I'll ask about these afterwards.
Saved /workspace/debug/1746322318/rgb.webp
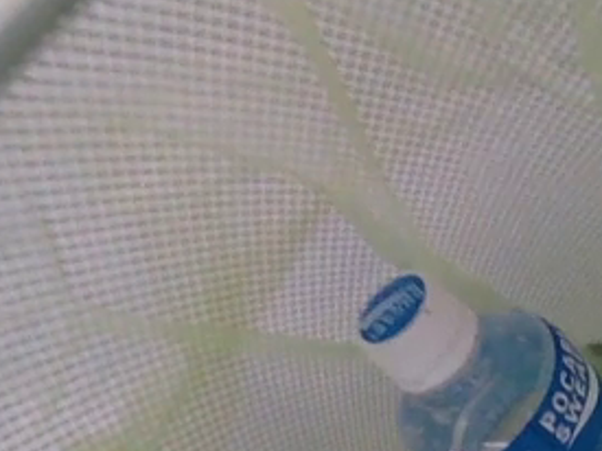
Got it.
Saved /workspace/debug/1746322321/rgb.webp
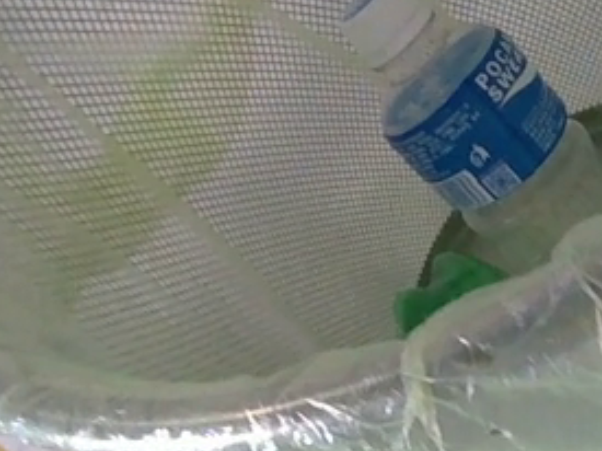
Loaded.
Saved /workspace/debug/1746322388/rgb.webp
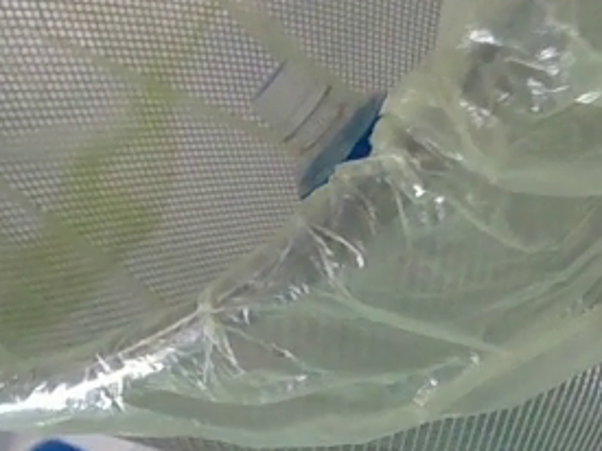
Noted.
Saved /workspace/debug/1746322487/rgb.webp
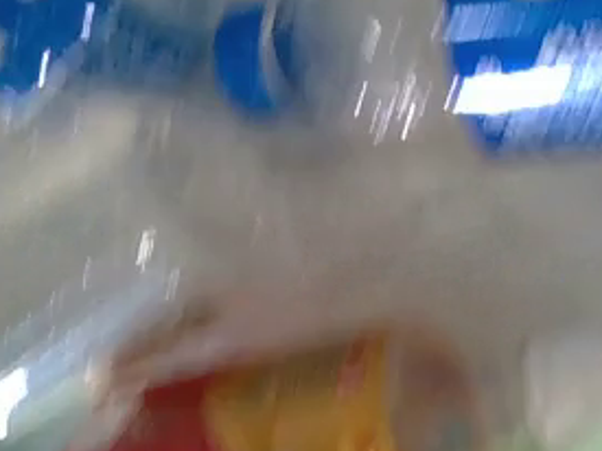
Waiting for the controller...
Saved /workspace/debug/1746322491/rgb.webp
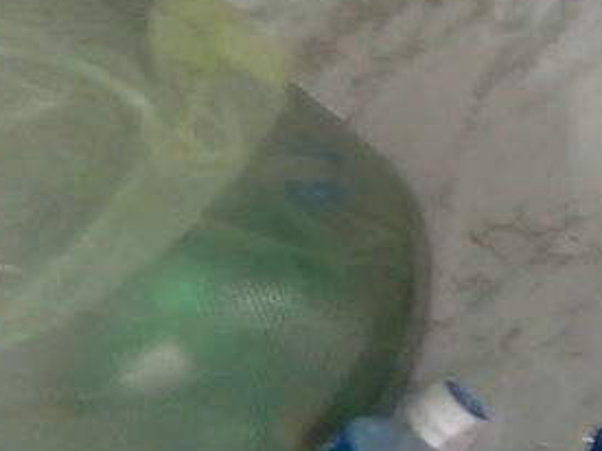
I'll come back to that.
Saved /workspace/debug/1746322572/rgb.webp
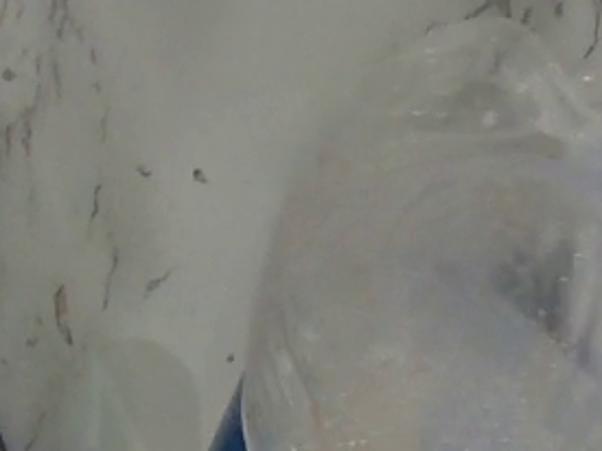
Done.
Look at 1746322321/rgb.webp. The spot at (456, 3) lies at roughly 35.7 cm from the camera.
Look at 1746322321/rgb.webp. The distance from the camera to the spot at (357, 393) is 10.4 cm.
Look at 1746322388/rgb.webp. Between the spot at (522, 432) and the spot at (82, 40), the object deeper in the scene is the spot at (82, 40).
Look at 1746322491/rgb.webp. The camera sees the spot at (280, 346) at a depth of 35.5 cm.
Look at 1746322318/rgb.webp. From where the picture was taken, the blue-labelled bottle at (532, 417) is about 24.3 cm away.
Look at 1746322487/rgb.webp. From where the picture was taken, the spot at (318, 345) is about 18.9 cm away.
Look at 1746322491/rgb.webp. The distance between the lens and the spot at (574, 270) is 38.3 cm.
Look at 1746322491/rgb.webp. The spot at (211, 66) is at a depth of 30.2 cm.
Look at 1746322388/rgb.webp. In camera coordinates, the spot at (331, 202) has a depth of 13.8 cm.
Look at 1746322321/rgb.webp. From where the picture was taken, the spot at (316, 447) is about 10.9 cm away.
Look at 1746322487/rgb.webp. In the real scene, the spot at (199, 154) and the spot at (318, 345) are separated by 6.7 cm, point to point.
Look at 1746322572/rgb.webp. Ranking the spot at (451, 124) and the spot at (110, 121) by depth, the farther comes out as the spot at (110, 121).
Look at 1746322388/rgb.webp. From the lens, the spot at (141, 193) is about 37.5 cm away.
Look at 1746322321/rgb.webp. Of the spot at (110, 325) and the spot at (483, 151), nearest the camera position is the spot at (110, 325).
